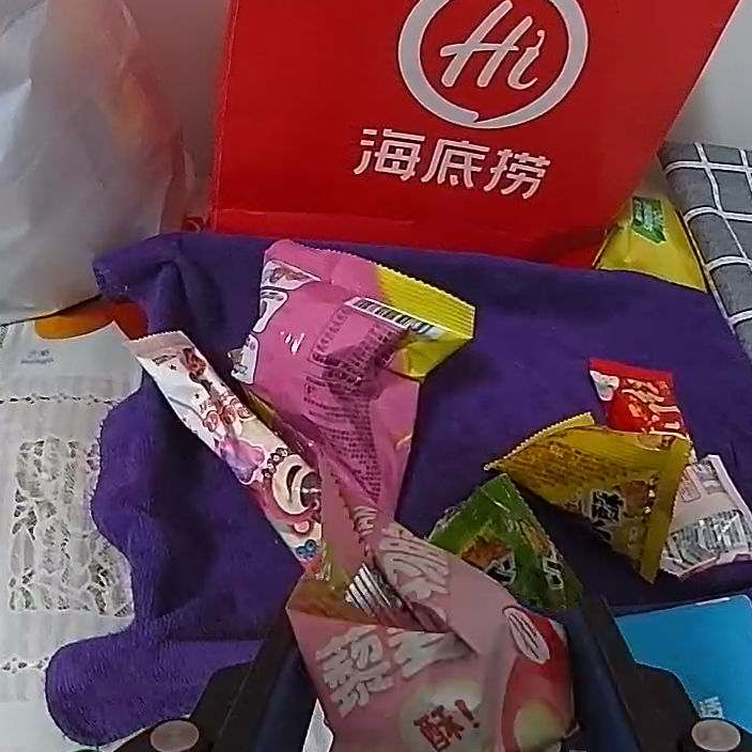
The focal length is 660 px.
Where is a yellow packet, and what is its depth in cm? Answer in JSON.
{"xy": [605, 483], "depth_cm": 27.3}
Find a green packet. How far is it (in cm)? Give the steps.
Pixel: (508, 547)
Edge pixels: (460, 504), (579, 583)
Apparent size = √((579 − 460)² + (583 − 504)²) = 143 px
True size ≈ 5.3 cm
Depth = focal length × true size / apparent size = 660 × 5.3 / 143 = 24.5 cm
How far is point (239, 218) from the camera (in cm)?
29.8
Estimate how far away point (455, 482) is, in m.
0.30
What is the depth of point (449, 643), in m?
0.09
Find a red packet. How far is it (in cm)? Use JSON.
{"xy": [637, 397], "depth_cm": 33.3}
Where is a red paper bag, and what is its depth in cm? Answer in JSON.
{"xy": [476, 24], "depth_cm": 23.3}
